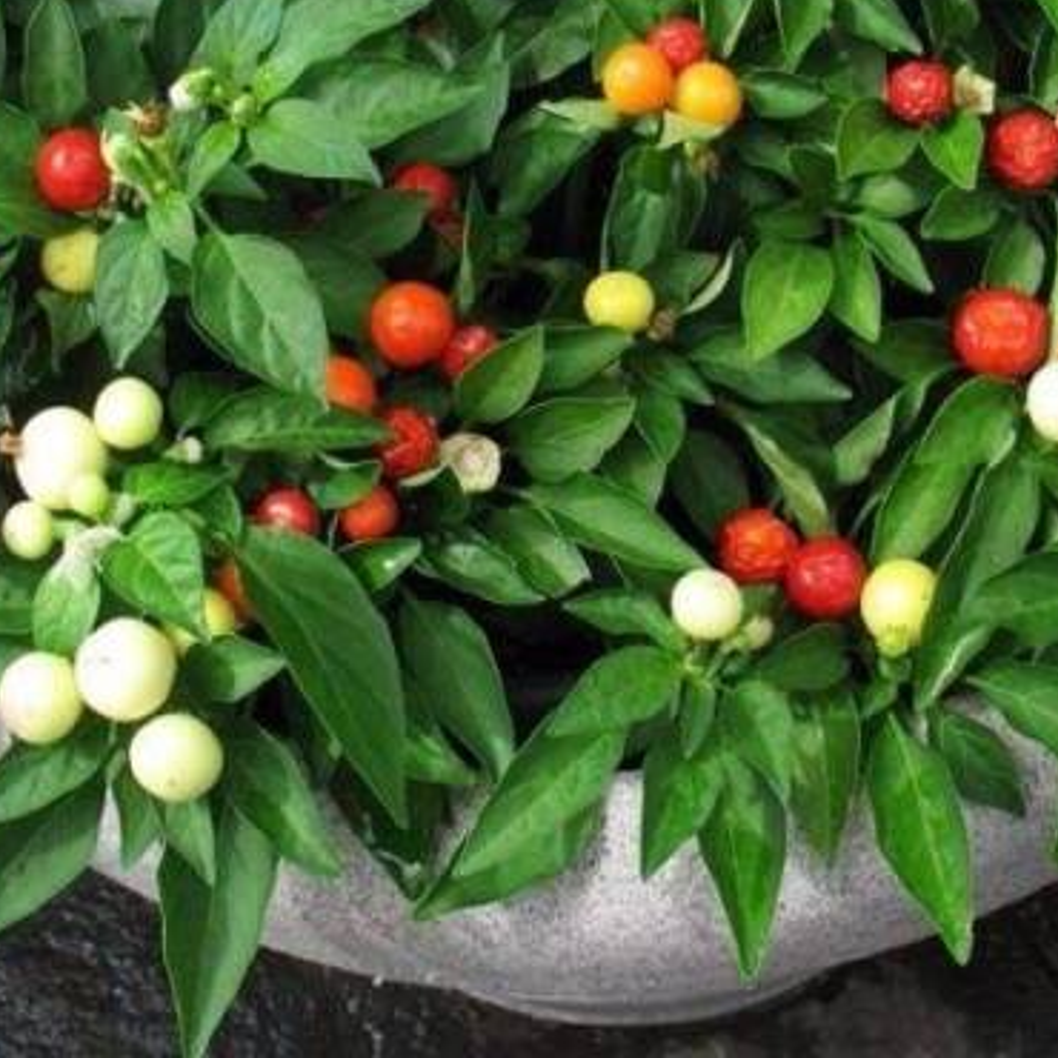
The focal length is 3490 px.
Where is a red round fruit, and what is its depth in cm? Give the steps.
Position in the image: (1002, 333)
Edge pixels: (953, 324), (1047, 341)
Size in the image = sqrt((1047 - 953)**2 + (341 - 324)**2) = 96 px
Physical size ~ 1.5 cm
Depth = focal length * physical size / size in the image = 3490 * 1.5 / 96 = 54.5 cm
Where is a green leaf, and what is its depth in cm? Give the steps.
Position in the image: (333, 653)
Edge pixels: (270, 530), (404, 819)
Size in the image = sqrt((404 - 270)**2 + (819 - 530)**2) = 319 px
Physical size ~ 4.7 cm
Depth = focal length * physical size / size in the image = 3490 * 4.7 / 319 = 51.4 cm
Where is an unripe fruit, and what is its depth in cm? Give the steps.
Position in the image: (58, 456)
Edge pixels: (38, 501), (78, 410)
Size in the image = sqrt((78 - 38)**2 + (501 - 410)**2) = 99 px
Physical size ~ 1.5 cm
Depth = focal length * physical size / size in the image = 3490 * 1.5 / 99 = 52.9 cm
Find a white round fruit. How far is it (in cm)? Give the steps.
Position in the image: (127, 670)
Edge pixels: (90, 704), (161, 633)
Size in the image = sqrt((161 - 90)**2 + (704 - 633)**2) = 100 px
Physical size ~ 1.5 cm
Depth = focal length * physical size / size in the image = 3490 * 1.5 / 100 = 52.4 cm
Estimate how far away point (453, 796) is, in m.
0.56
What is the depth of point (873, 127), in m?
0.57
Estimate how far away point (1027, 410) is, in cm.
55.8
